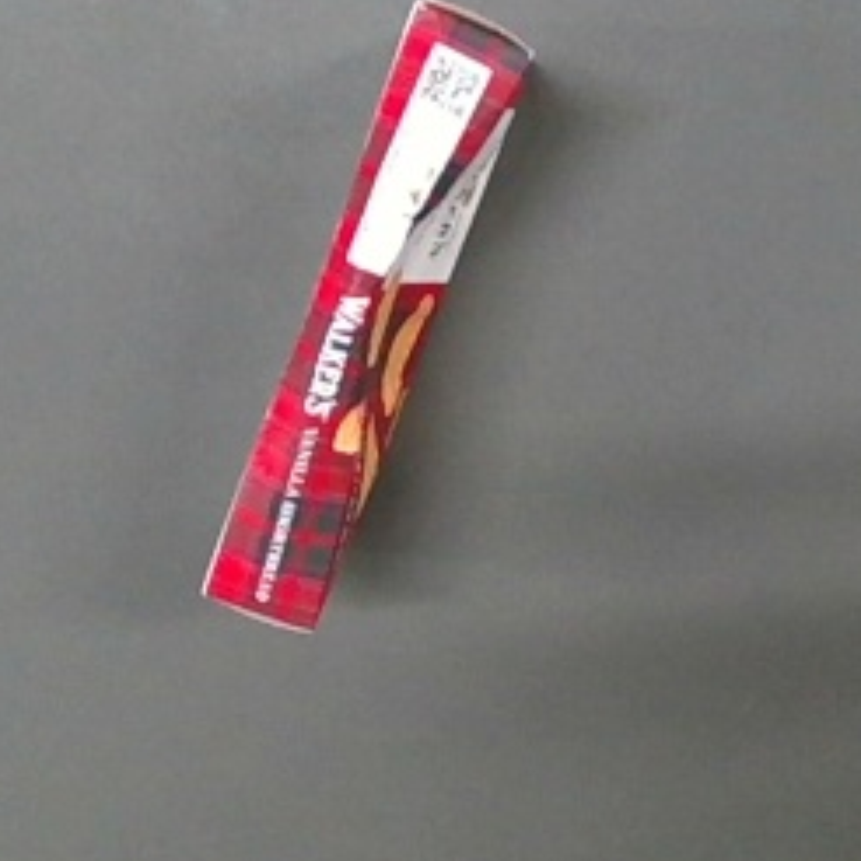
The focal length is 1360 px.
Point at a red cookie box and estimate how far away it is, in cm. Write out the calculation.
Pixel: (369, 362)
Edge pixels: (261, 616), (478, 17)
Size in the image = √((478 − 261)² + (616 − 17)²) = 637 px
Physical size ≈ 20.5 cm
Depth = focal length × physical size / size in the image = 1360 × 20.5 / 637 = 43.8 cm
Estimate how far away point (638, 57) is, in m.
0.51
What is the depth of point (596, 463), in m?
0.55
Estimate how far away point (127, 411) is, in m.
0.56
